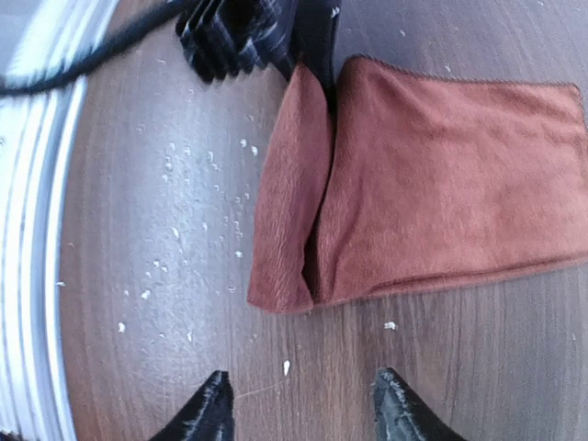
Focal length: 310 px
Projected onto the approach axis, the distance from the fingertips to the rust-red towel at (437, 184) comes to 11.4 centimetres.
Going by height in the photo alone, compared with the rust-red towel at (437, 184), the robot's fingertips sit lower.
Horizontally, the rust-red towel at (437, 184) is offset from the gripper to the right.
